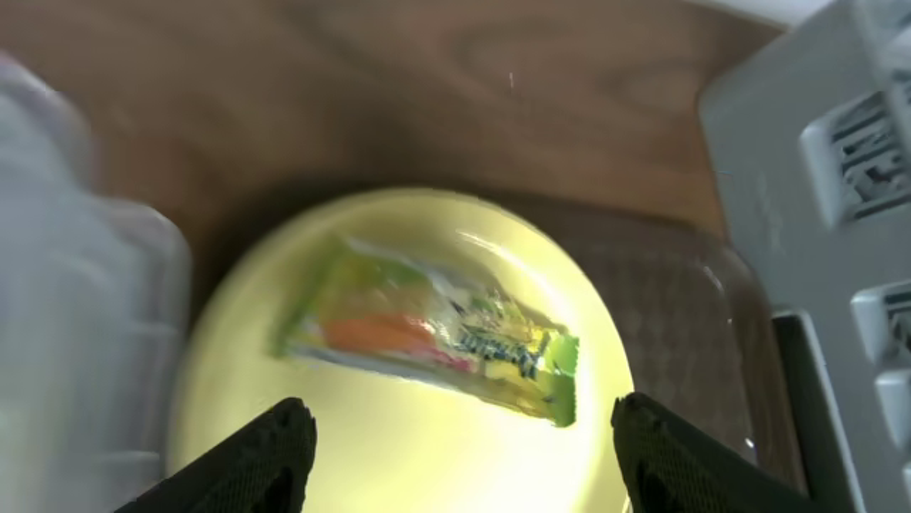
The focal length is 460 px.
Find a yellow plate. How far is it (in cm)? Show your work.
Location: (413, 442)
Edges: (188, 350), (624, 350)
Span in pixels = 624 - 188 = 436 px
True span ≈ 18.0 cm
Distance from the camera = focal length * true span / span in pixels = 460 * 18.0 / 436 = 19.0 cm
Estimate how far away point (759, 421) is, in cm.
25.6
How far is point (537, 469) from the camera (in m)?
0.20
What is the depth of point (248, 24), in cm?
22.5
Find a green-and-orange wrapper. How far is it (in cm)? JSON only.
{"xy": [433, 338], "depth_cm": 19.6}
